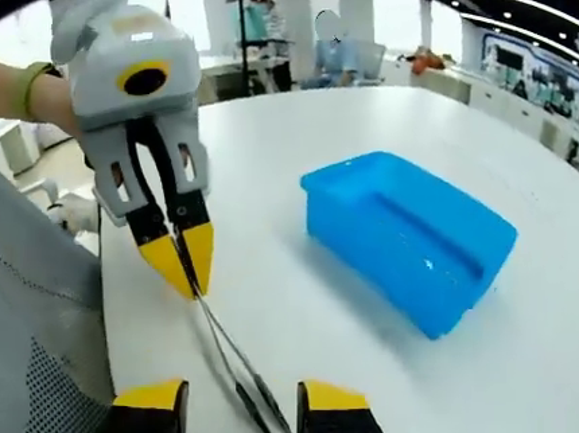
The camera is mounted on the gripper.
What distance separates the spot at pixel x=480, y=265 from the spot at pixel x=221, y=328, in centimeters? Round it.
23 cm
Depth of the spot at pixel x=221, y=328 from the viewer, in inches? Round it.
7 in
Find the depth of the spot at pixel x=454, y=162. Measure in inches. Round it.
16 in
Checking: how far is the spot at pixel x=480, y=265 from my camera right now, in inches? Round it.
8 in
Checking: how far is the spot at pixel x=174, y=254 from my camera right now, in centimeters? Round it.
16 cm
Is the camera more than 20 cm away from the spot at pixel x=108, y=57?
no
